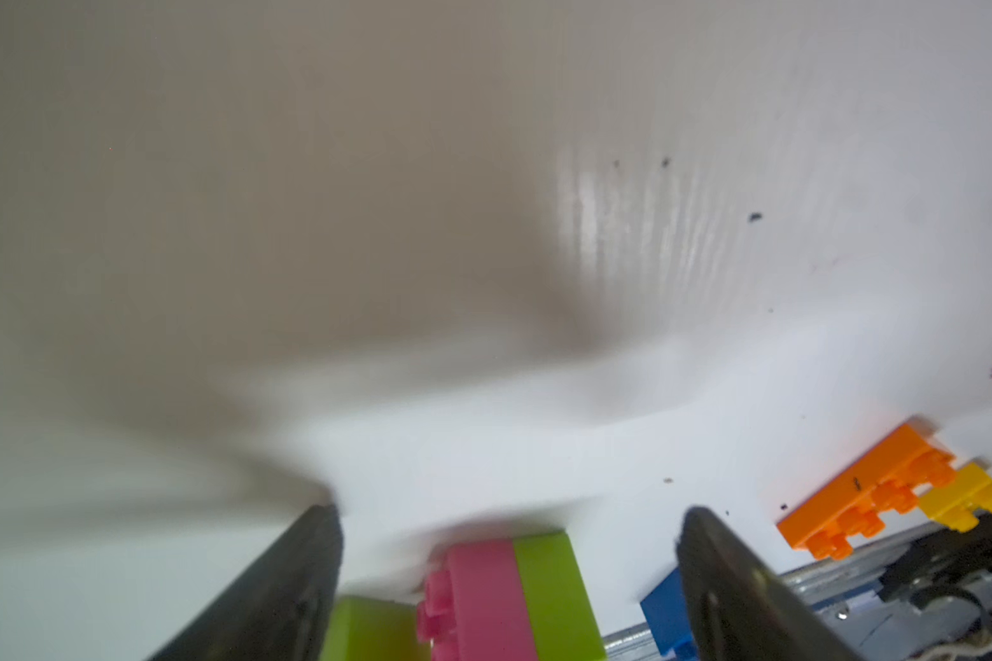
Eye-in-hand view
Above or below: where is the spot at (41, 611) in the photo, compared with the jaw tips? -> Below
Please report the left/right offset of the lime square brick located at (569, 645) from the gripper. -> Right by 0.016 meters
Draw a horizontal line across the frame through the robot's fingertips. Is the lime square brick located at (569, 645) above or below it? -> Below
